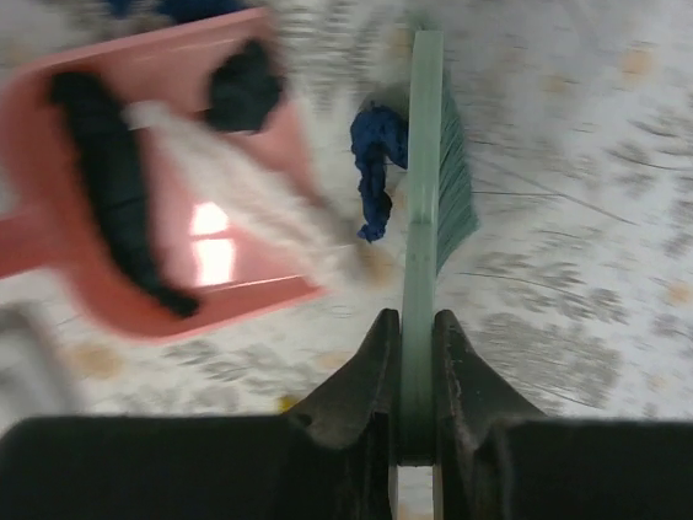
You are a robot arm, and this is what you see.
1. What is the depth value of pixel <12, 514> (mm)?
about 34 mm
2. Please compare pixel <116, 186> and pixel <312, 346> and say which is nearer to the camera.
pixel <116, 186>
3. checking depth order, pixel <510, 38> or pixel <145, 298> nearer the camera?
pixel <510, 38>
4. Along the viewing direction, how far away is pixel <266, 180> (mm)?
about 271 mm
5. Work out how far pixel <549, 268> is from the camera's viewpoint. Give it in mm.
about 295 mm
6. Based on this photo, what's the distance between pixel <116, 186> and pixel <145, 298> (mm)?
about 61 mm
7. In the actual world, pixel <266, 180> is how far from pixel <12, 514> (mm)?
about 244 mm
